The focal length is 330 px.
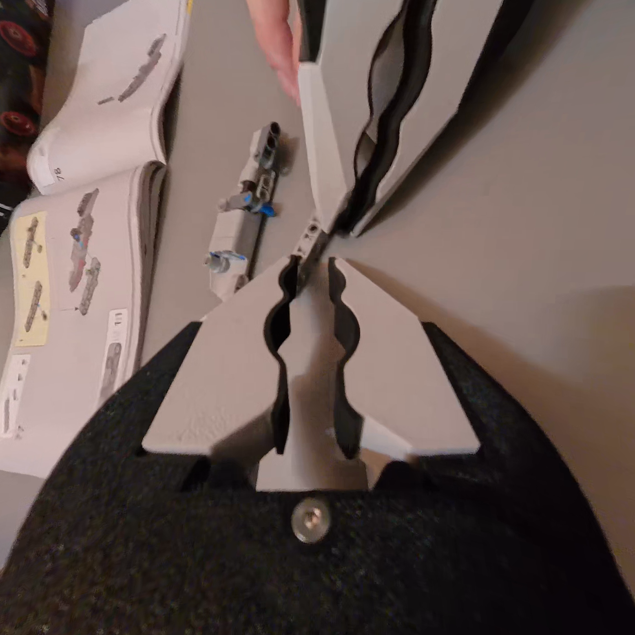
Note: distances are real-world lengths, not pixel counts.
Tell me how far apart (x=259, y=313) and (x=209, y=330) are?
15 millimetres

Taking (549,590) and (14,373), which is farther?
(14,373)

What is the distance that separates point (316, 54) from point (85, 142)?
0.218 m

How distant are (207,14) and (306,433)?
11.87 inches

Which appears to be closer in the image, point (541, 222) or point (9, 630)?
point (9, 630)

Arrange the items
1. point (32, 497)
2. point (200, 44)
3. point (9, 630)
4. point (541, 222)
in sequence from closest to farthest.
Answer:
point (9, 630) → point (541, 222) → point (32, 497) → point (200, 44)

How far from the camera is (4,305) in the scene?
25.2 centimetres

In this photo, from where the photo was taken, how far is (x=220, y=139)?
201 millimetres

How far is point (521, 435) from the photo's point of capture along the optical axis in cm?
6.8

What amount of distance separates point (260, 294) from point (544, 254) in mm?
108

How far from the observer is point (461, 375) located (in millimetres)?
81

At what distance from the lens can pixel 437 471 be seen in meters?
0.063

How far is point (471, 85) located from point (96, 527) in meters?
0.167

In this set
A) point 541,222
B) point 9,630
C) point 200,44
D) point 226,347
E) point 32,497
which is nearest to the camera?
point 9,630

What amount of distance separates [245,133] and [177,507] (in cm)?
20.2

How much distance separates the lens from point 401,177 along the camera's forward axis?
0.132 metres

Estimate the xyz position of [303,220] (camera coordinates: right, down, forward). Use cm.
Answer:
(-0.7, -5.1, 16.7)

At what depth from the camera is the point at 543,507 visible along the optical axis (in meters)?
0.058

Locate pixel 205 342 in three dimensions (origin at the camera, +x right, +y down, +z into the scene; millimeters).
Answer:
(-30, 6, 89)

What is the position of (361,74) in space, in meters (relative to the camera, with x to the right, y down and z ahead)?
(0.014, -0.081, 0.104)

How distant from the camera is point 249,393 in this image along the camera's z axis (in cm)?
7.6

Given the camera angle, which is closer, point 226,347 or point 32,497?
point 226,347

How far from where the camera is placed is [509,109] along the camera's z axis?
0.138 m
